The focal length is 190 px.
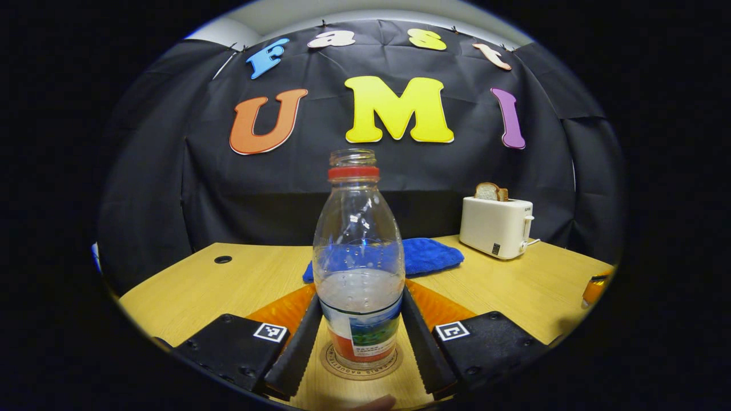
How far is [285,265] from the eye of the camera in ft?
1.238

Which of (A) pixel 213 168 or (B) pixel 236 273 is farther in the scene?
(A) pixel 213 168

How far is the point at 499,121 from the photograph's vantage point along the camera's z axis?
17.26 inches

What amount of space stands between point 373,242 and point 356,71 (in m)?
0.695

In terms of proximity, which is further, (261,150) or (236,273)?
(261,150)

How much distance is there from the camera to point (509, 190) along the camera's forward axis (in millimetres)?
510

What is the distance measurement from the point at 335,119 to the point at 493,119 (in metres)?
0.553

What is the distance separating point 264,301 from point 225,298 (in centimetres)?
7.9

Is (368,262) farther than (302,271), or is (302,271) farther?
(302,271)

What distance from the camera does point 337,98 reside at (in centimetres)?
49.1

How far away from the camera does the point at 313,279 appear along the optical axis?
30.9 cm

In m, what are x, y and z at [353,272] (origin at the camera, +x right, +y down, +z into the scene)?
(-0.006, 0.040, 0.094)

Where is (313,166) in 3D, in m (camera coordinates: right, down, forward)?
(-0.146, -0.136, 0.495)

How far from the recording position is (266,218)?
49.9 cm

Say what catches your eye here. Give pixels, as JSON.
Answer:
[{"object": "red neck ring", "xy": [353, 174]}, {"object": "round tan coaster", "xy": [362, 373]}]

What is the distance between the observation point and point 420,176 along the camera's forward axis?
20.08 inches

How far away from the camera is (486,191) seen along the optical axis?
0.428m

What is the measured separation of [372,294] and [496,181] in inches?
25.07
